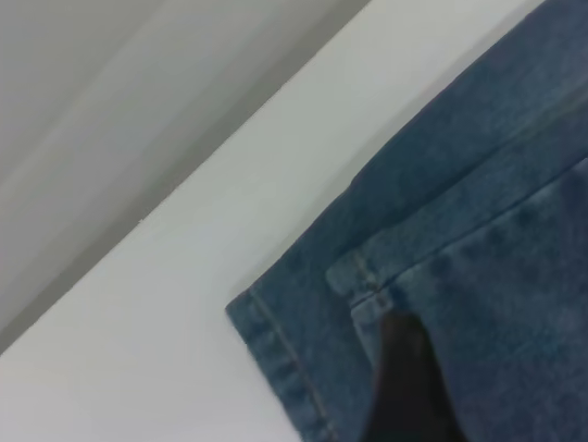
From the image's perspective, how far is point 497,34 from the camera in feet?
0.867

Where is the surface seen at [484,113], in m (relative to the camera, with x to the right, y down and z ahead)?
(0.074, -0.042, 0.260)

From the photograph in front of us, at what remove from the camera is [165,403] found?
308 mm

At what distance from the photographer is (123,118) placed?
0.345 m

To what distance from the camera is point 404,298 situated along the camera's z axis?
26.0 cm

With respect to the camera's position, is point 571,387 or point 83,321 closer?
point 571,387

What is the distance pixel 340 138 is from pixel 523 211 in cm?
8.1

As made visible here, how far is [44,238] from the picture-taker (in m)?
0.364

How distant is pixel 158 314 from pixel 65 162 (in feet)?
0.340

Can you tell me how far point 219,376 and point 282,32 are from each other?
0.540 feet

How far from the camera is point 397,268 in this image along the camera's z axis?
0.261 meters

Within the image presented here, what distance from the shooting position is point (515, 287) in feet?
0.817

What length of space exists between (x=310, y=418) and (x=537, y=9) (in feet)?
0.605

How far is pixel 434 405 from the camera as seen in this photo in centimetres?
9.3

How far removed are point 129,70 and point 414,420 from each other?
0.286 m

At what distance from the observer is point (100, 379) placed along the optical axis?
32.2 centimetres

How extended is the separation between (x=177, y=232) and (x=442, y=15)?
152 millimetres

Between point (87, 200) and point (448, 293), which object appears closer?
point (448, 293)

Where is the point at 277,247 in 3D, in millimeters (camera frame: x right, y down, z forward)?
(-7, 12, 293)

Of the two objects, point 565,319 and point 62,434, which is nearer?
point 565,319

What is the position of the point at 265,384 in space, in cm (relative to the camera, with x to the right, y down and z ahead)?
(-1.2, 7.1, 29.0)
